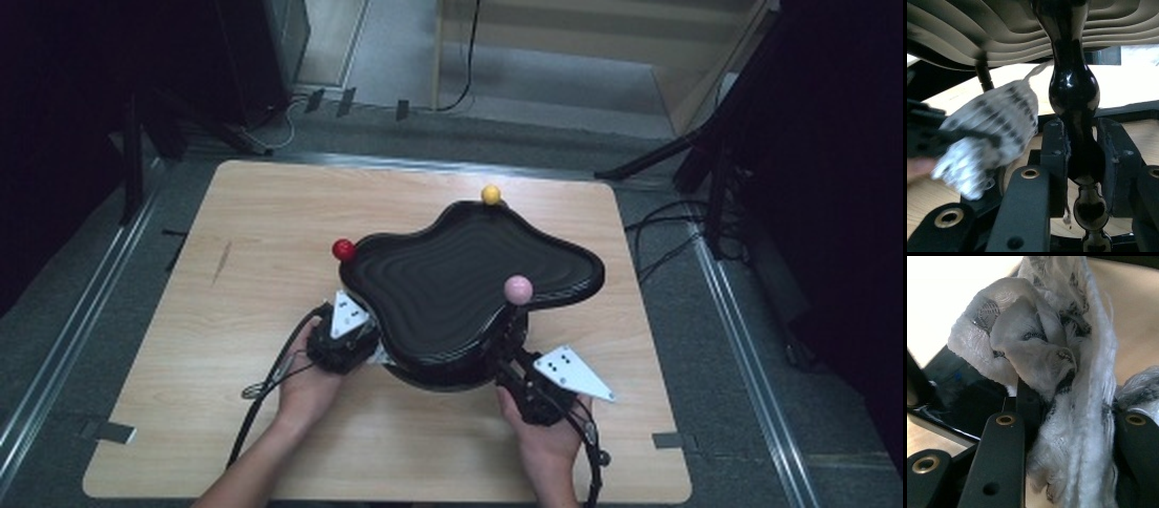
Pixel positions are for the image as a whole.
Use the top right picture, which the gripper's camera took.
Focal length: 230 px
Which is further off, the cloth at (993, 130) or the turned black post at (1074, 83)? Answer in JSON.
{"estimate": "cloth"}

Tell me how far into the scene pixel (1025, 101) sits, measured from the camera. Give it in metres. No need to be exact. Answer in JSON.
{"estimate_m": 0.25}

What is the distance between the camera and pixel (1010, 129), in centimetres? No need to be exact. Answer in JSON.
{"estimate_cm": 25}

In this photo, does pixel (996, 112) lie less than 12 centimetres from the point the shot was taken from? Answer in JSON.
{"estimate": false}

